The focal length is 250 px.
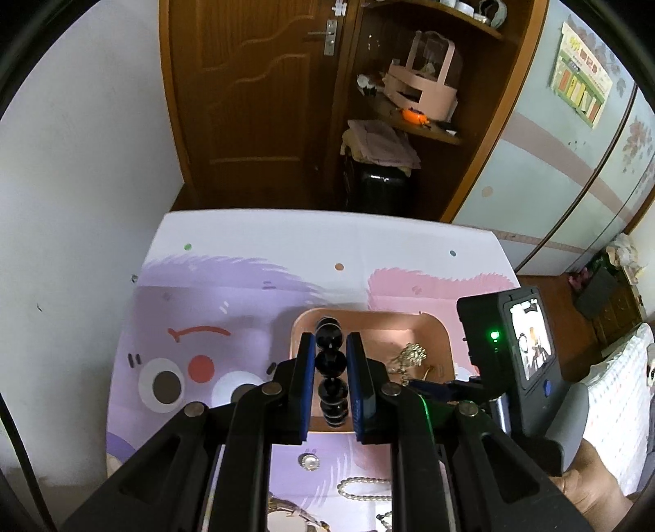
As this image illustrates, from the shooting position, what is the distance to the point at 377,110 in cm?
65.4

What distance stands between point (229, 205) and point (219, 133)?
42.2 centimetres

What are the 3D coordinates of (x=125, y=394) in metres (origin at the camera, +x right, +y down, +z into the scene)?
(-0.244, 0.142, 0.208)

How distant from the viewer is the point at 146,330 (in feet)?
0.857

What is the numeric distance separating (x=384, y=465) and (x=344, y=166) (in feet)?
4.206

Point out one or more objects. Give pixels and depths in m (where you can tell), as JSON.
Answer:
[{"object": "peach-pink rectangular plastic tray", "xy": [438, 327], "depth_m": 0.271}, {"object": "black round-bead bracelet", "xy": [330, 370]}, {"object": "round pearl brooch", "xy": [310, 463], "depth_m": 0.206}, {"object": "white pearl strand", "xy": [364, 489]}]

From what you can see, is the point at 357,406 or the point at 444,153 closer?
the point at 357,406

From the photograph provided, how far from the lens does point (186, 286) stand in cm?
30.5

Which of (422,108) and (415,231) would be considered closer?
(415,231)

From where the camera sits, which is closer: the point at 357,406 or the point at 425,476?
the point at 425,476

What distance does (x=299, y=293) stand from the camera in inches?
12.70

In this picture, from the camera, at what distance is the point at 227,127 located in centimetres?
109.0

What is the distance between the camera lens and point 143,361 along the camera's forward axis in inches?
9.37

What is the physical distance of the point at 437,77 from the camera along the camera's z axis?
0.557 metres

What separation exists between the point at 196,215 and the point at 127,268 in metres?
0.748

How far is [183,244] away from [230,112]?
106.9 cm

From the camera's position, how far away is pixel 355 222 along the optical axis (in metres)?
0.407

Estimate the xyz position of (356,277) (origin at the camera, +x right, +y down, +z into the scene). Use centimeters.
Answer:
(4.2, -0.1, 34.8)
